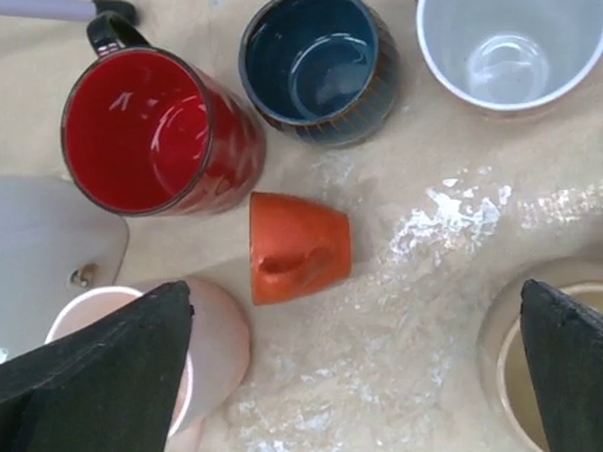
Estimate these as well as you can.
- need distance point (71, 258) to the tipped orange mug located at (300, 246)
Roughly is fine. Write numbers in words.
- one hundred fifty-eight millimetres
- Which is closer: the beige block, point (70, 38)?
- not found
